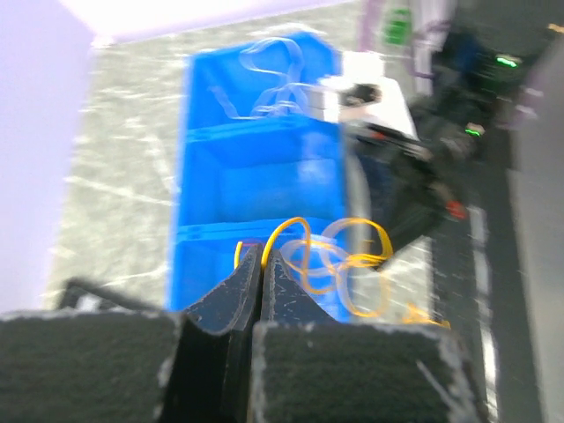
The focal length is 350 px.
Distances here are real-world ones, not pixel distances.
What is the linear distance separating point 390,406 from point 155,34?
0.914 m

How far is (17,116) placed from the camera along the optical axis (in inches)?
24.96

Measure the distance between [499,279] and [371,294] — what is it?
17.1 cm

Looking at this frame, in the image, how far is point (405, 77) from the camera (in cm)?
57.8

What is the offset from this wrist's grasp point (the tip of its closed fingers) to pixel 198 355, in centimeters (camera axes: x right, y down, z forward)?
(-0.5, 0.1, -10.5)

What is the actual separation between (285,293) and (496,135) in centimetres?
54.6

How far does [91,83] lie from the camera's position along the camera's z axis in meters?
0.786

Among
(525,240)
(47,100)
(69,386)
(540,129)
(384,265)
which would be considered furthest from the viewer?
(47,100)

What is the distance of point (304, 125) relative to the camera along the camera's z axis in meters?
0.480

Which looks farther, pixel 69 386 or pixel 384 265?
pixel 384 265

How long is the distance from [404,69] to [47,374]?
2.142 feet

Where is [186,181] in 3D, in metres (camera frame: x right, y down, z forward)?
(-0.141, -0.047, 0.515)

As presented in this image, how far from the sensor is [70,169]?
0.733m

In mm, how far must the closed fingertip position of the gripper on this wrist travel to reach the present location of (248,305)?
64

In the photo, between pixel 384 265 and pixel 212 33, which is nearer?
pixel 384 265

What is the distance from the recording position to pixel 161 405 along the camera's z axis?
0.033 m

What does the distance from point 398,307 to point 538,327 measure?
170mm

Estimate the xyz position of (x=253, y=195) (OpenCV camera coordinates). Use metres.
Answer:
(-0.047, -0.032, 0.596)

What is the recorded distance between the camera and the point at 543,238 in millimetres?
461

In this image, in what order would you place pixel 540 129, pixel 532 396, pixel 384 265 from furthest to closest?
pixel 540 129, pixel 532 396, pixel 384 265

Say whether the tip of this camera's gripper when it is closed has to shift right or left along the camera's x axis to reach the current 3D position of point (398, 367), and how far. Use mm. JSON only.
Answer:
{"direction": "right", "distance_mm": 17}

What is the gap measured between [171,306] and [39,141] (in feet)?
1.541

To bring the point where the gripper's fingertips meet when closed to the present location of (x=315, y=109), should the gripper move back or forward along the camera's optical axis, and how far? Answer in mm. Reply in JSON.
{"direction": "forward", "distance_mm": 120}

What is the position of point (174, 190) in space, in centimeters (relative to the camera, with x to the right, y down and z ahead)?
(-20.0, -4.3, 64.6)

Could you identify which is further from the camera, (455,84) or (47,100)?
(47,100)

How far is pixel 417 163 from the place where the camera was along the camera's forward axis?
0.268m

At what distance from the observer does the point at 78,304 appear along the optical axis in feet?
2.018
